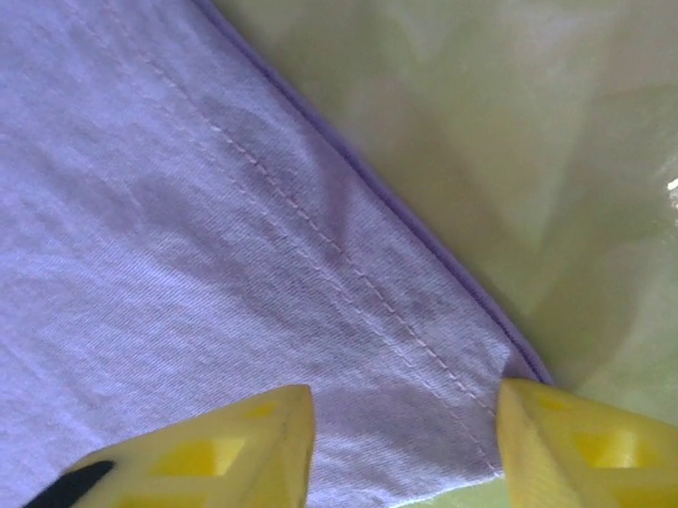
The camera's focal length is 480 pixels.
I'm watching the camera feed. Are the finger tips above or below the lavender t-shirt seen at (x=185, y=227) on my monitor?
below
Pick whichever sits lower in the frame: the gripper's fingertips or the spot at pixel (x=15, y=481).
the spot at pixel (x=15, y=481)
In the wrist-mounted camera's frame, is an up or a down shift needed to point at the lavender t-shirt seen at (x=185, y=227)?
up
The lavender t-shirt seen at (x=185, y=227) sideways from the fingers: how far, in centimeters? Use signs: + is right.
-4.7
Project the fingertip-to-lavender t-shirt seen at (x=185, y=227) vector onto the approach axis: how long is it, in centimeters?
2.2
